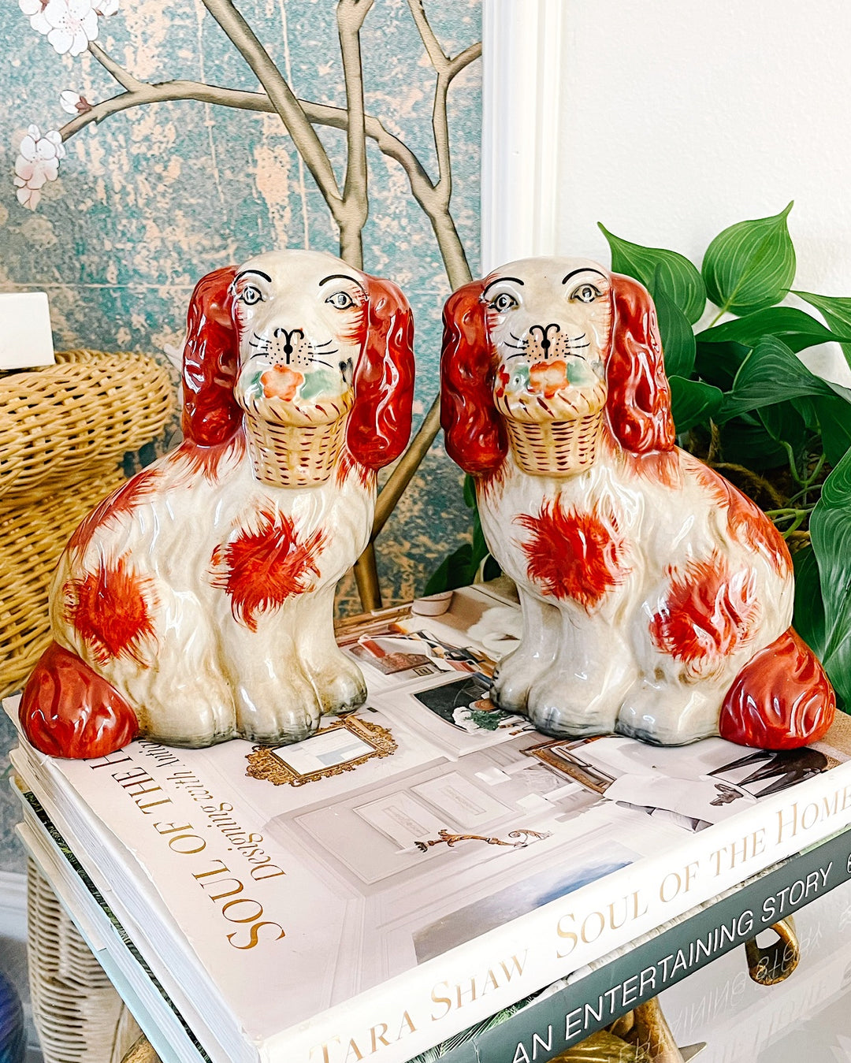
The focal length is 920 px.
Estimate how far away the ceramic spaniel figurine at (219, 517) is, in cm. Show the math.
Edges: (267, 253), (184, 746)
Real size ≈ 29.9 cm
Size in pixels = √((267 - 184)² + (746 - 253)²) = 500 px
Depth = focal length · real size / size in pixels = 920 · 29.9 / 500 = 55.0 cm
